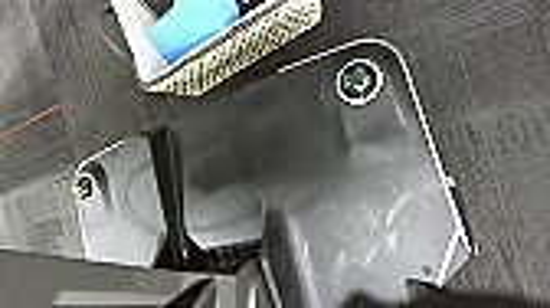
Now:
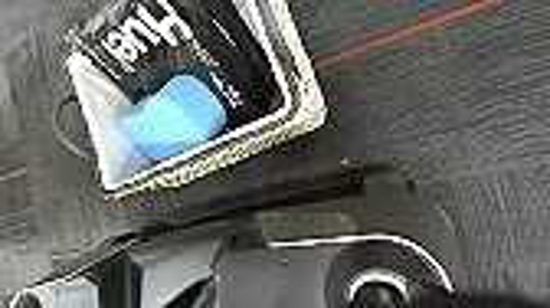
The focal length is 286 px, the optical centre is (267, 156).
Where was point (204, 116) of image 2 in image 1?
[223, 7]
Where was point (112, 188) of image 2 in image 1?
[148, 80]
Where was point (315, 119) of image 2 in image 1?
[313, 11]
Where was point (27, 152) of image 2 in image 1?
[60, 89]
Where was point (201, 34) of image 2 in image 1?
out of view
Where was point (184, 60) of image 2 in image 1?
out of view
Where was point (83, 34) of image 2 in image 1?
out of view
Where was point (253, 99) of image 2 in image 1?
out of view
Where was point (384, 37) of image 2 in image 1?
out of view
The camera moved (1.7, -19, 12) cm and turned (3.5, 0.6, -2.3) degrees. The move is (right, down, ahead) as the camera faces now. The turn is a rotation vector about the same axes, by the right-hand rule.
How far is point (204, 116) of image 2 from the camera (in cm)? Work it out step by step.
Same point in image 1: (223, 7)
Lens distortion: small
With the camera's turn undone = (223, 7) rotated by (-3.5, -0.6, 2.3) degrees = (227, 27)
Disparity in y = 27 - 116 = -89 px
Pixels from centre = 27 - 156 = -129 px
Depth = (focal length × move down - pixels from centre × move ahead) / disparity = (286 × (-19) - (-129) × 12) / (-89) = (-5434 - (-1548)) / (-89) = -3886 / (-89) = 43.7 cm
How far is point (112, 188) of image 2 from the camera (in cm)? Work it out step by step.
Same point in image 1: (148, 80)
Lens distortion: small
With the camera's turn undone = (148, 80) rotated by (-3.5, -0.6, 2.3) degrees = (149, 93)
Disparity in y = 93 - 188 = -95 px
Pixels from centre = 93 - 156 = -63 px
Depth = (focal length × move down - pixels from centre × move ahead) / disparity = (286 × (-19) - (-63) × 12) / (-95) = (-5434 - (-756)) / (-95) = -4678 / (-95) = 49.2 cm
